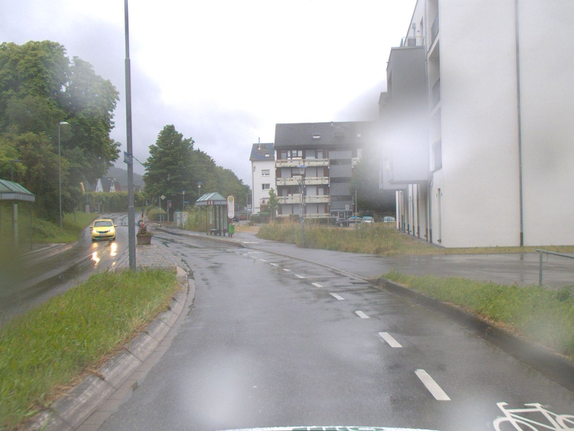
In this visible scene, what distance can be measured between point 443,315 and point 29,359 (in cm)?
636

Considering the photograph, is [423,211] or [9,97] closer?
[423,211]

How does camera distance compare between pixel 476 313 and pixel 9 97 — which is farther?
pixel 9 97

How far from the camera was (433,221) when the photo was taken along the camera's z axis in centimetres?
2967

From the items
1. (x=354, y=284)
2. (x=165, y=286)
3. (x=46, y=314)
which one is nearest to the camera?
(x=46, y=314)

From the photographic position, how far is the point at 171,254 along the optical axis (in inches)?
1022

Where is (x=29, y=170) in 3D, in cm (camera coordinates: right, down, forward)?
(-1833, -307, 4203)

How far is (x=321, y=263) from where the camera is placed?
739 inches

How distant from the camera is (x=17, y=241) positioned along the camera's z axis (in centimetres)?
2878

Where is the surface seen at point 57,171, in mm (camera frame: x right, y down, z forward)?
(-16814, -3094, 43139)

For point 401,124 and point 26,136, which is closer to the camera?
point 401,124

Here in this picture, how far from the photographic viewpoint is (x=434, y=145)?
28713 mm

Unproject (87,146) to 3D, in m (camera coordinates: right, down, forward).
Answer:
(-17.76, -5.88, 52.35)

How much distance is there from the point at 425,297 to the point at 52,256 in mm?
22163

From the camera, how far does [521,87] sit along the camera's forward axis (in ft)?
81.3

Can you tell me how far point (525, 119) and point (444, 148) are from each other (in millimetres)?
3628

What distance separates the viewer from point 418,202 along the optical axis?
115 ft

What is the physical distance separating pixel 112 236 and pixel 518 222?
29.3 m

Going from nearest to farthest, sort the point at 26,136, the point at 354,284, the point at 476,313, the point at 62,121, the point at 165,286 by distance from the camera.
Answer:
the point at 476,313
the point at 165,286
the point at 354,284
the point at 26,136
the point at 62,121

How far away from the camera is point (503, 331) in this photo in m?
7.23

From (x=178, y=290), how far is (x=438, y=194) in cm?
1907

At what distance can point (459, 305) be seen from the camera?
29.0 ft

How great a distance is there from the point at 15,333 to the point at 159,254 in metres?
19.9
